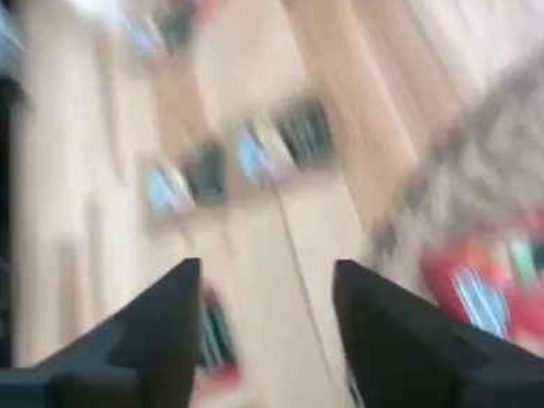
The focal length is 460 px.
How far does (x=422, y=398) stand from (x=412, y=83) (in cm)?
24.9

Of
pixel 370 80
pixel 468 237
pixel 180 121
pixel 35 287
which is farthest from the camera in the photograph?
pixel 35 287

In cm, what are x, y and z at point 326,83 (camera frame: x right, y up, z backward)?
(3.6, 8.2, -31.6)

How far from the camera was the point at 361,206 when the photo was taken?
281 mm

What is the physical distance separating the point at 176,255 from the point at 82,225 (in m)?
0.113

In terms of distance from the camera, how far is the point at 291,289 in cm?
28.5

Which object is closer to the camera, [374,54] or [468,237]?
[468,237]

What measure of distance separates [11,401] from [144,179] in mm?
343

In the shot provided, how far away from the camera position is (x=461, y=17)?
0.287 metres

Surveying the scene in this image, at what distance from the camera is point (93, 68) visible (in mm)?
444

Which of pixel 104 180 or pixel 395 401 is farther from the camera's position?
pixel 104 180

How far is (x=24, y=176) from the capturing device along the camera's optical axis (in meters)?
0.447

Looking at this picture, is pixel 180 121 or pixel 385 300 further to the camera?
pixel 180 121

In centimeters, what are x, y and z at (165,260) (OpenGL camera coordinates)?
(-8.0, -4.2, -33.5)

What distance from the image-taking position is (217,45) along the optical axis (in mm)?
373

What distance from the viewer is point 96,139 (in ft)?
1.346

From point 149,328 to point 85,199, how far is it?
1.177 feet

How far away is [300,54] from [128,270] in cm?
20.8

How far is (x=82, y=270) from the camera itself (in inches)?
14.62

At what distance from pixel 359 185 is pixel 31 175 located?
0.337 metres

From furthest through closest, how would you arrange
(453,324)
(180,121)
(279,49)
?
1. (180,121)
2. (279,49)
3. (453,324)

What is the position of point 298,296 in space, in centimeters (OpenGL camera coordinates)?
(1.5, -5.6, -28.3)

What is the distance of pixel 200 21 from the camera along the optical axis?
1.280 ft
